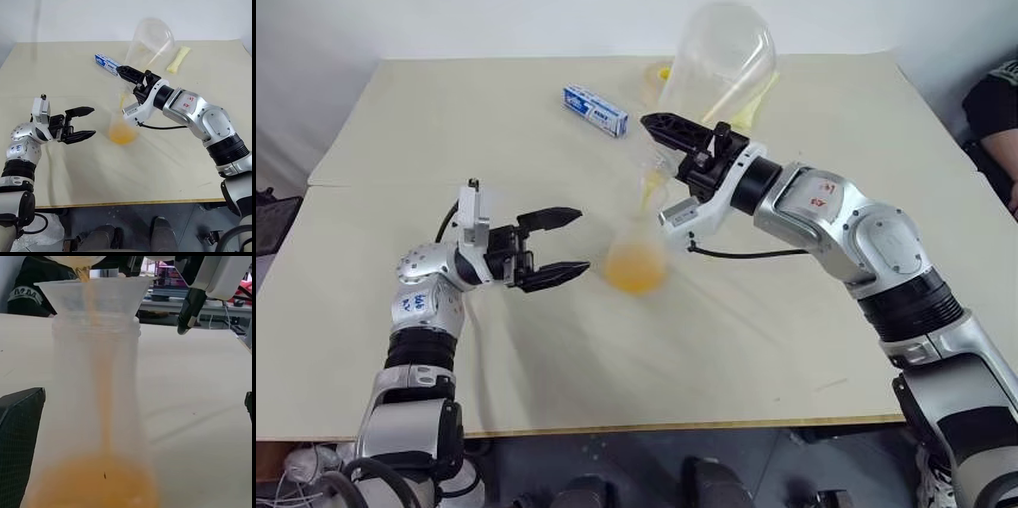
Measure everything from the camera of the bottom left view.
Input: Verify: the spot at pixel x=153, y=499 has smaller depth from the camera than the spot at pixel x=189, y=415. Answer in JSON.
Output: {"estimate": true}
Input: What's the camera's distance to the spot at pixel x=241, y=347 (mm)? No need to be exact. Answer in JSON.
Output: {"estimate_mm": 619}
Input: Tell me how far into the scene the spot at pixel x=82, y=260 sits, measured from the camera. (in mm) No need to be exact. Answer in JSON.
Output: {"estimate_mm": 165}
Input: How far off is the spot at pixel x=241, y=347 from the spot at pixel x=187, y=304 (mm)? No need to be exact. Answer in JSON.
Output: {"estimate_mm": 449}
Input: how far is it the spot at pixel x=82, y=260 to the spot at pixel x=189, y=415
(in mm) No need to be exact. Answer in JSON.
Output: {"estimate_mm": 232}
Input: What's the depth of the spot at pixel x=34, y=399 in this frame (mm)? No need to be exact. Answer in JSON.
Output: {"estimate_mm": 92}
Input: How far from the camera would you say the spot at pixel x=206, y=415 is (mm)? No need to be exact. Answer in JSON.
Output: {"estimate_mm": 349}
